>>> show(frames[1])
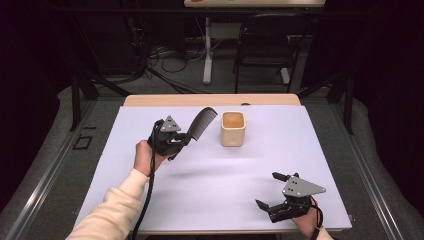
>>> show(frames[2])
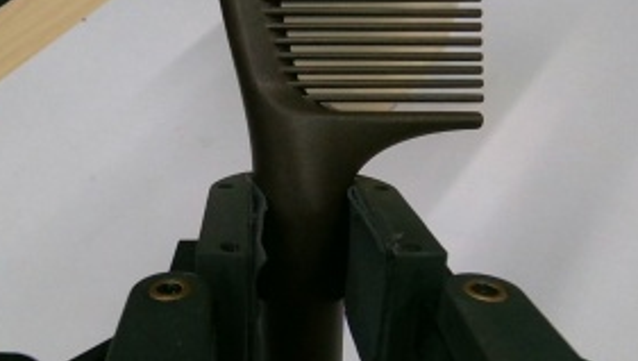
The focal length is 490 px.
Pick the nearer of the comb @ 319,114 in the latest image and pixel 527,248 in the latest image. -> the comb @ 319,114 in the latest image
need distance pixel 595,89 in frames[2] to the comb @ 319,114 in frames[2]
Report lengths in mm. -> approximately 246 millimetres
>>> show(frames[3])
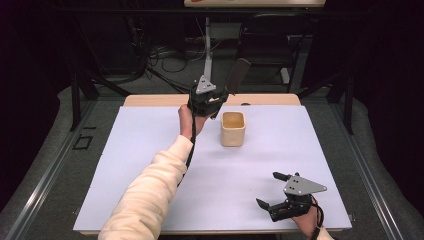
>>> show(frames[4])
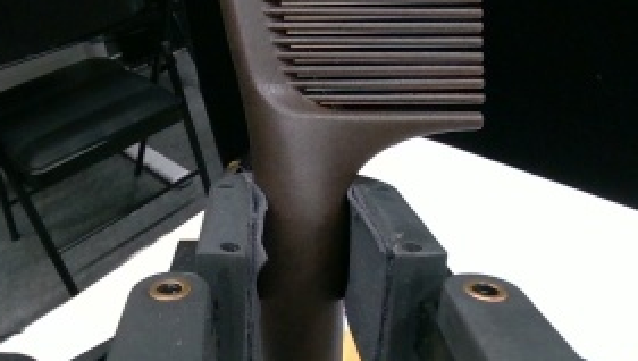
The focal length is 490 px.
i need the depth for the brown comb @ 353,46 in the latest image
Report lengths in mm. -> approximately 100 millimetres
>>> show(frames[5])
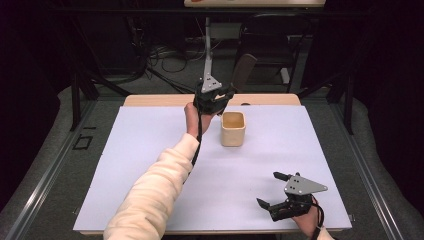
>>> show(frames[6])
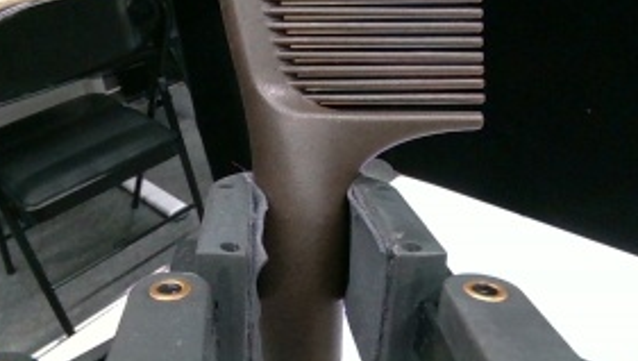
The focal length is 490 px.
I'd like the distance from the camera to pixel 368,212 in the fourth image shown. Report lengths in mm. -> approximately 94 millimetres
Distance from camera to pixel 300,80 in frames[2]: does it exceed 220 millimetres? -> no
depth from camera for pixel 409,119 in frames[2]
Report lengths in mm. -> approximately 95 millimetres
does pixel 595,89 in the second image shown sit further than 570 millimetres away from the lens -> no
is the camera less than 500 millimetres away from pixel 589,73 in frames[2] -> yes
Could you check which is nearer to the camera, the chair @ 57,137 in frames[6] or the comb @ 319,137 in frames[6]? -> the comb
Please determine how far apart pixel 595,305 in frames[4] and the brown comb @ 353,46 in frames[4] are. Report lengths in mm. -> approximately 329 millimetres
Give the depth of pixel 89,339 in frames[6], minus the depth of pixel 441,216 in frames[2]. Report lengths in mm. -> 130 millimetres
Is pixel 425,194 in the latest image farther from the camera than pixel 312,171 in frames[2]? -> yes
